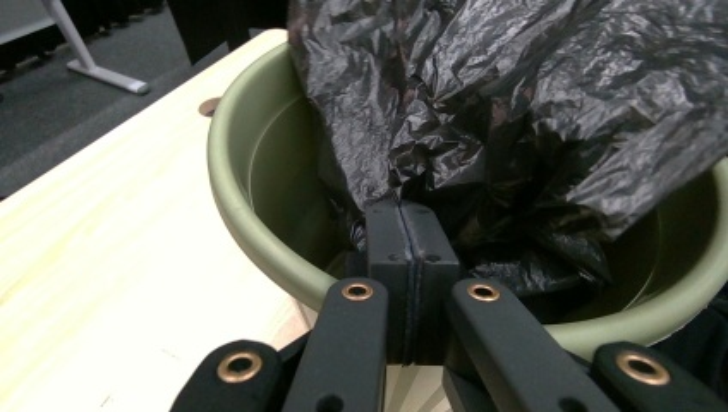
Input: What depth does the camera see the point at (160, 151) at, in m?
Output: 0.447 m
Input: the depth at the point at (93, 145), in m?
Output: 0.454 m
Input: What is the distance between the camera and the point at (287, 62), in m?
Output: 0.206 m
